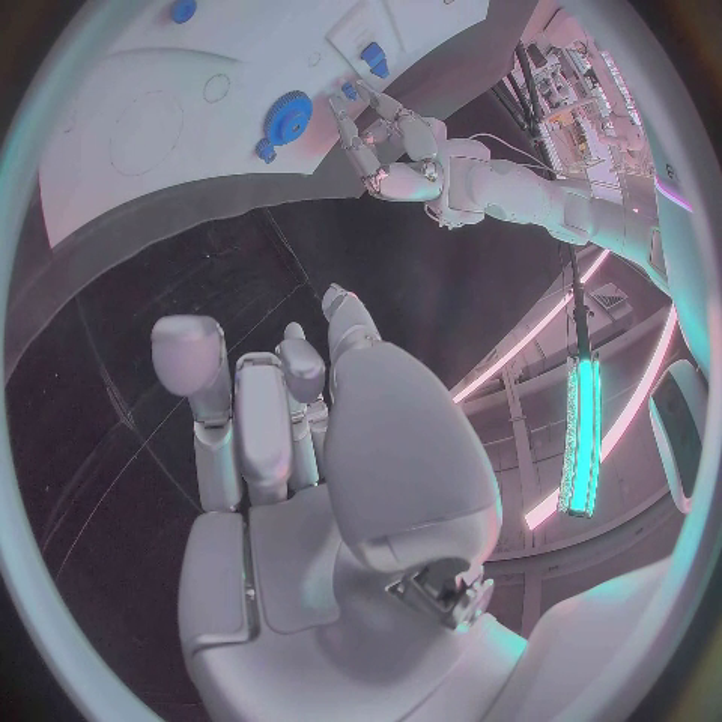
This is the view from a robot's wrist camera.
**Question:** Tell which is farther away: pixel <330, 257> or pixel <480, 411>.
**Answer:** pixel <480, 411>

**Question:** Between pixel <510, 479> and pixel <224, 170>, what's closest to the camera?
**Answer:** pixel <224, 170>

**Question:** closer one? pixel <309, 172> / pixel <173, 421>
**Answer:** pixel <309, 172>

